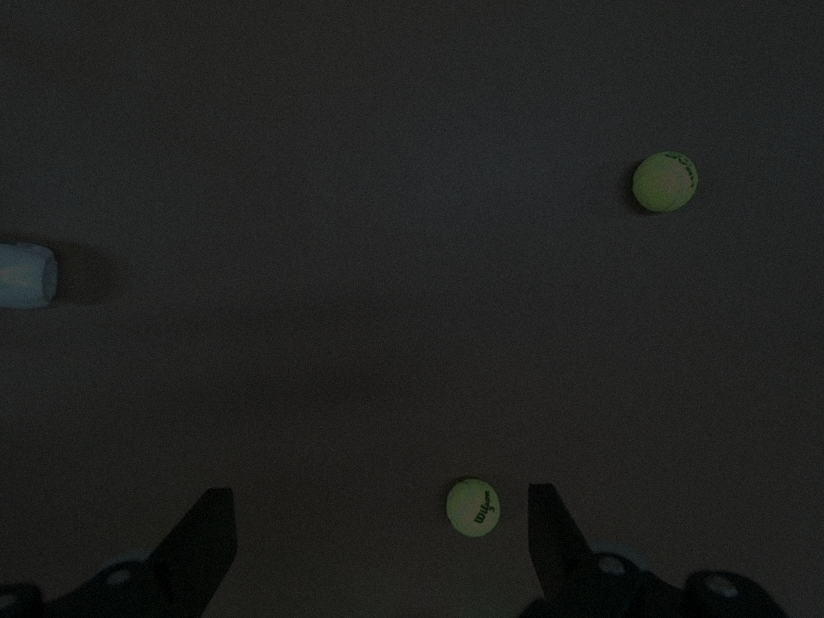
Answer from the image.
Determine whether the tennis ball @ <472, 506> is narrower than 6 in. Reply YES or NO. YES.
